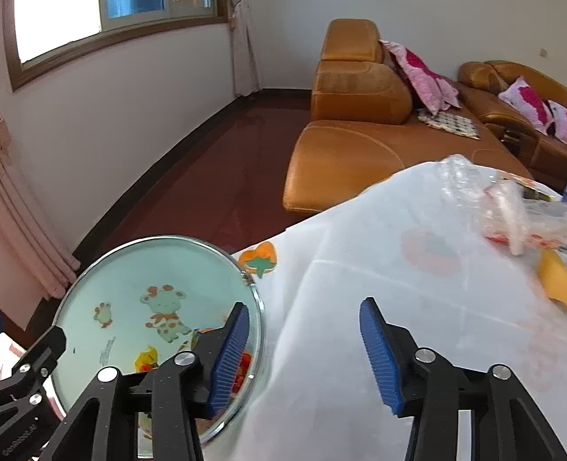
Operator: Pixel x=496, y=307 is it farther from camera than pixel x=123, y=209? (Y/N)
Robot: N
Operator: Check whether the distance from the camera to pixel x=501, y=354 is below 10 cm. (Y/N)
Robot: N
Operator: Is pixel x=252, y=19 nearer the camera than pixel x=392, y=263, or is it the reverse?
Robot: pixel x=392, y=263
